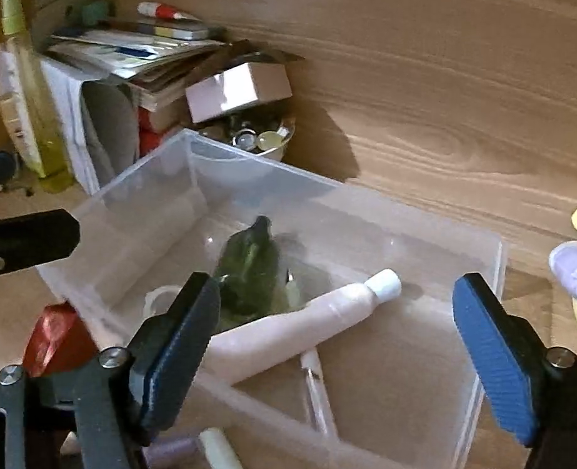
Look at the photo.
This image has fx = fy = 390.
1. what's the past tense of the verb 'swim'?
swam
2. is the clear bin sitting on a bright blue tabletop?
no, the surface is brown wood
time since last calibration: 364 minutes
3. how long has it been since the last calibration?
364 minutes
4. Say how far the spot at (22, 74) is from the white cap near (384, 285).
~36.4 cm
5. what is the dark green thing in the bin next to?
a pale pinkish tube
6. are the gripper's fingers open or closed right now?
open
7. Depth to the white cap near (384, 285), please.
~26.0 cm
